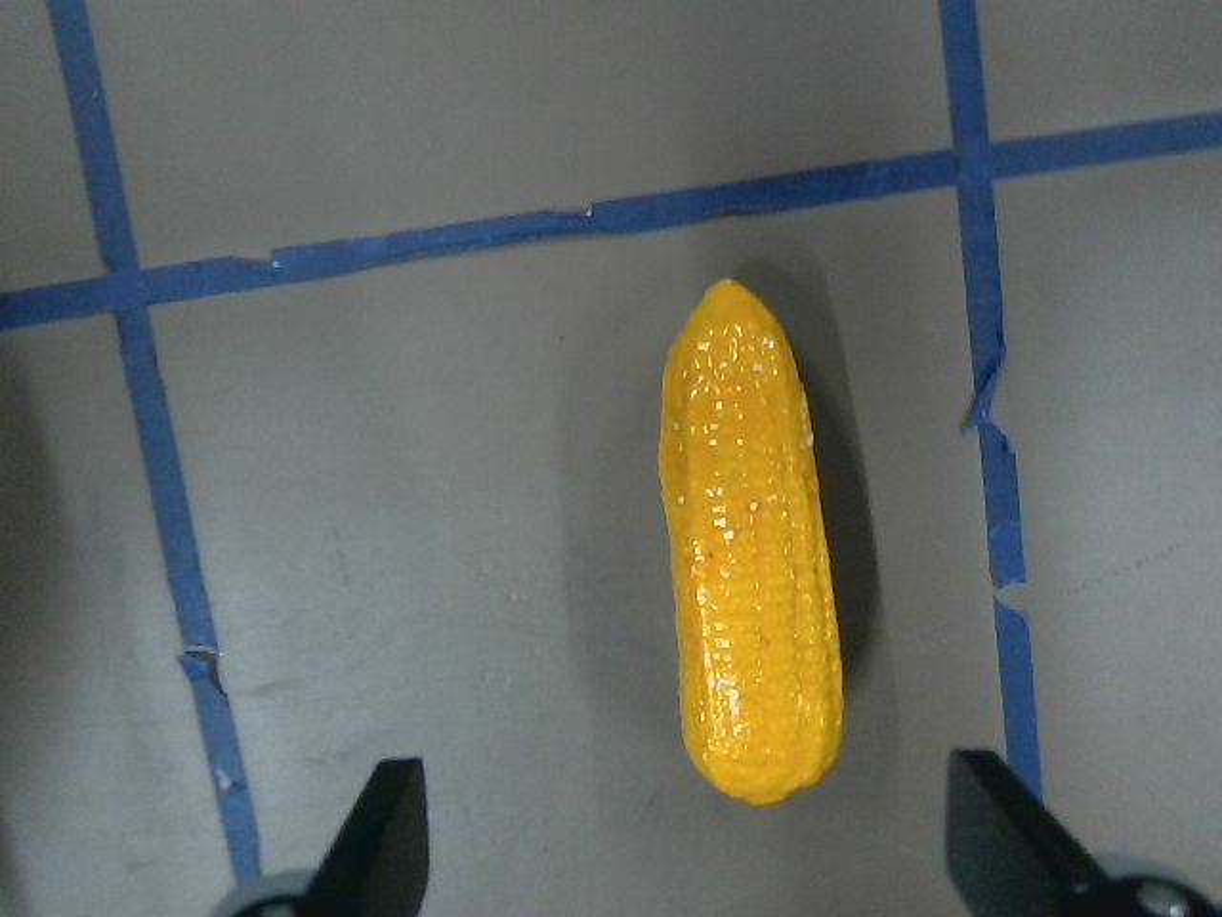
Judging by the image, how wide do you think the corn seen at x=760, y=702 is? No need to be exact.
4 centimeters

